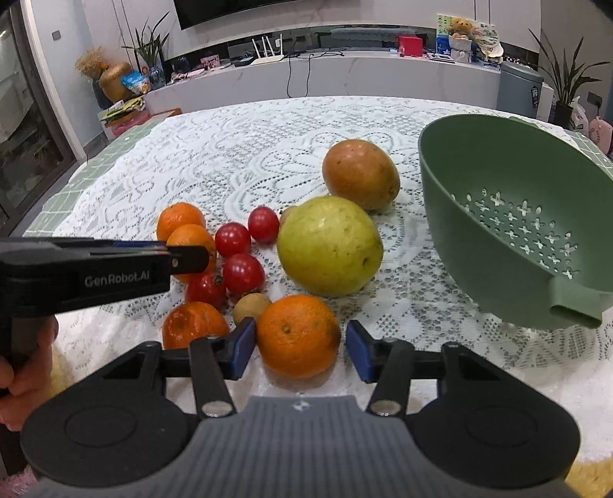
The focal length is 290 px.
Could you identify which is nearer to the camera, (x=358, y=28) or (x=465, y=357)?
(x=465, y=357)

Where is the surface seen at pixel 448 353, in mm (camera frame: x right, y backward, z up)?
(48, -83, -31)

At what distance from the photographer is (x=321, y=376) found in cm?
16.2

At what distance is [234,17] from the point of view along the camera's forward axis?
1.36 m

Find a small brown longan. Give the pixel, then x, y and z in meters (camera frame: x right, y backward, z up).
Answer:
[251, 306], at (-0.031, -0.173, -0.029)

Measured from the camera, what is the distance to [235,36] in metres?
1.49

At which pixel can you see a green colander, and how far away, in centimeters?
(509,214), 22.7 centimeters

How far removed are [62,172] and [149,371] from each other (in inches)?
121.25

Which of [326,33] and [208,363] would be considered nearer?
[208,363]

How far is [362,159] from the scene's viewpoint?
0.21m

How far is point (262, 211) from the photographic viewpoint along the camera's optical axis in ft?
0.76

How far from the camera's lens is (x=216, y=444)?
0.143 ft

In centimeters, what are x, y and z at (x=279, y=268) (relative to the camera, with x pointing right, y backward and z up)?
(-1.8, -22.3, -0.8)

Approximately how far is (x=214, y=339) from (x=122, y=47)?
2.68 meters

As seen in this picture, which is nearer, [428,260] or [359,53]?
[428,260]

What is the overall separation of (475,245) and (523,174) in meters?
0.18

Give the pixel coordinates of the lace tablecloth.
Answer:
(249, 153)

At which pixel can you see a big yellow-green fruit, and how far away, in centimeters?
(329,245), 15.8 centimeters

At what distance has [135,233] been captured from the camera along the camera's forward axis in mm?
285

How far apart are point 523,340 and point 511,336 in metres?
0.01

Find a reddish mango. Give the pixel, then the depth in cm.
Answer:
(360,174), 21.5 cm

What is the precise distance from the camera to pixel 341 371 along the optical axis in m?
0.16
